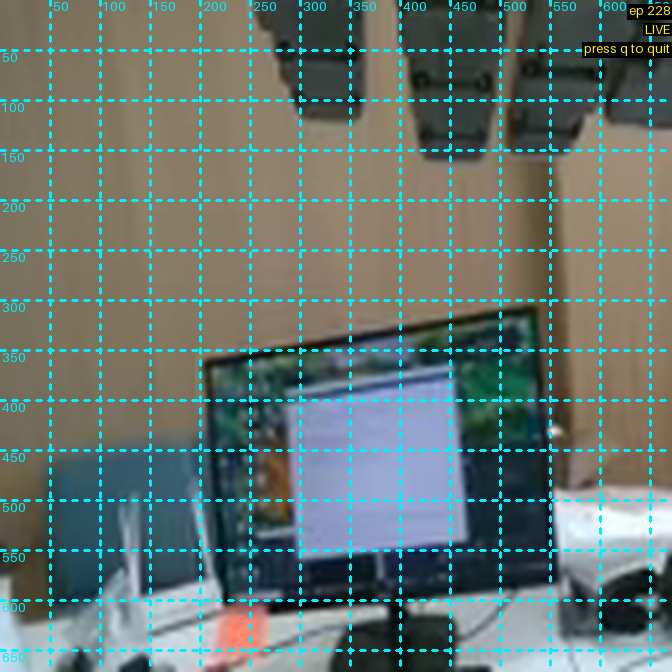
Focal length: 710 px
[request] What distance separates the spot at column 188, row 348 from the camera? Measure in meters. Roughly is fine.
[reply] 2.8
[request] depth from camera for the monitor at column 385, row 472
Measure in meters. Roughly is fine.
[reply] 1.1
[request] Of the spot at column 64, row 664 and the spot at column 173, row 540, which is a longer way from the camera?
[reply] spot at column 173, row 540
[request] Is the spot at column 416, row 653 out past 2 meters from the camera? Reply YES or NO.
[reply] NO
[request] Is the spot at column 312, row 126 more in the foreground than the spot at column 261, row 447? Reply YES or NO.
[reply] NO
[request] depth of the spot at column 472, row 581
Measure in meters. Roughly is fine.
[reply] 1.1
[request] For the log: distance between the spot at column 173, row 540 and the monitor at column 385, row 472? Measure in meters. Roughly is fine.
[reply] 1.7
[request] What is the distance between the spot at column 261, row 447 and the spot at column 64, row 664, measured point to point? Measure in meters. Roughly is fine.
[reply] 0.6
